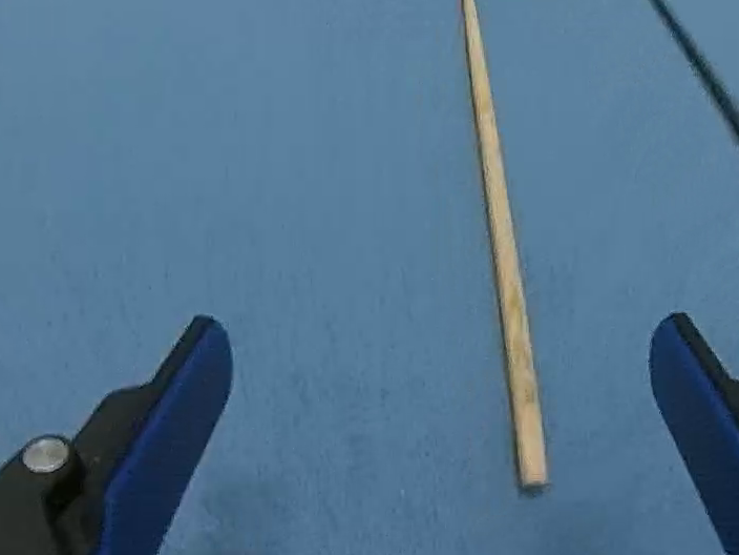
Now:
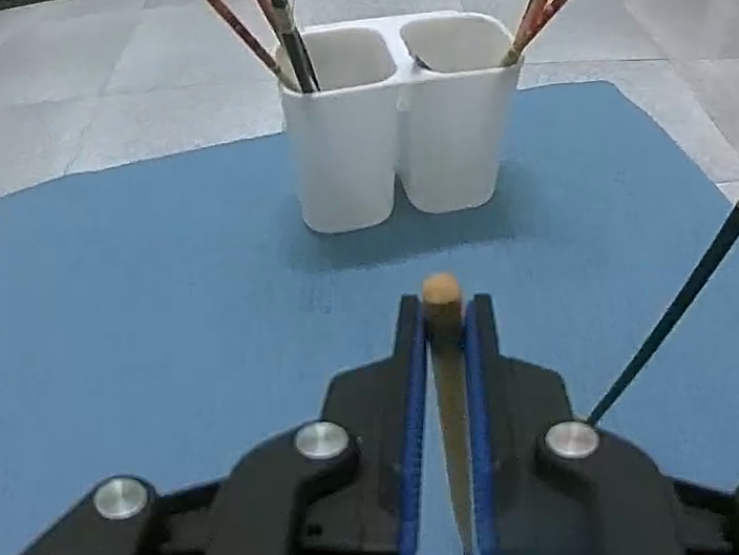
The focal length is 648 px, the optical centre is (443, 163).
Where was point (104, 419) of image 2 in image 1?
out of view
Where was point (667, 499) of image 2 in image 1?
on the gripper
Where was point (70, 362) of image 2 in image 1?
out of view
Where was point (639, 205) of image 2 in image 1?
out of view
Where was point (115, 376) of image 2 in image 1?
out of view
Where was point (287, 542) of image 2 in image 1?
on the gripper
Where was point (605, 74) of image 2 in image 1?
out of view
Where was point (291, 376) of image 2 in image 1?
out of view
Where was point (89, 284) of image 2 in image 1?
out of view
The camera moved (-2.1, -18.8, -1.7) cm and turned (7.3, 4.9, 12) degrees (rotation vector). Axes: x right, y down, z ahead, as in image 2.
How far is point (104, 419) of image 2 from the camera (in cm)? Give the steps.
Match in image 1: out of view, so can't triangulate
Depth ≈ 32.2 cm
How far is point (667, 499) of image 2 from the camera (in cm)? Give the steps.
Match in image 1: it moves with the camera, so can't triangulate
Depth ≈ 6.7 cm
